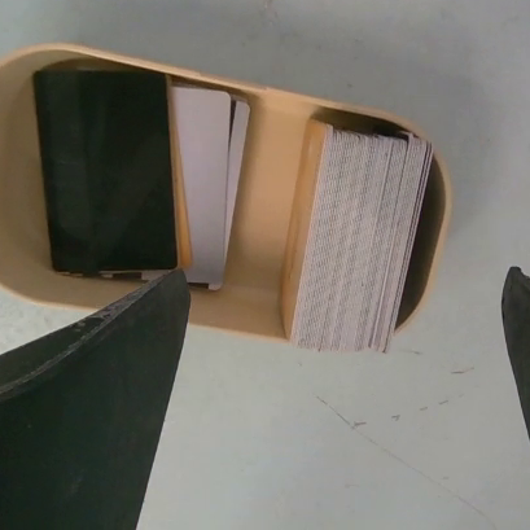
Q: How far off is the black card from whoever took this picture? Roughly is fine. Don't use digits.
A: twenty-three centimetres
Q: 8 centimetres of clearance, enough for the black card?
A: yes
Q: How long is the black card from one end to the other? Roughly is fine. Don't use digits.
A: eight centimetres
